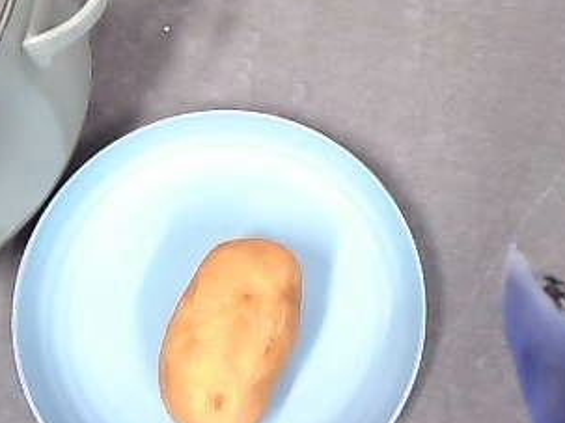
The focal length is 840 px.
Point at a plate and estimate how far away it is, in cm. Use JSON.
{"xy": [353, 224], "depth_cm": 43.5}
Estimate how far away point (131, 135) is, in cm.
45.0
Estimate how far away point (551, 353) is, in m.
0.098
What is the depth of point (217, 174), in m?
0.455
